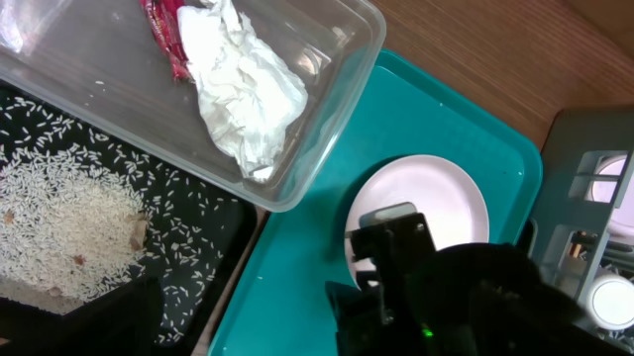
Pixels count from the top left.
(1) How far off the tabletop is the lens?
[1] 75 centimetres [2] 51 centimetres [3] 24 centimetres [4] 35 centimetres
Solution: 4
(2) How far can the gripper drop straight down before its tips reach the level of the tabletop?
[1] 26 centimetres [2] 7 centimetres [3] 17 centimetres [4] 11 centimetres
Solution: 1
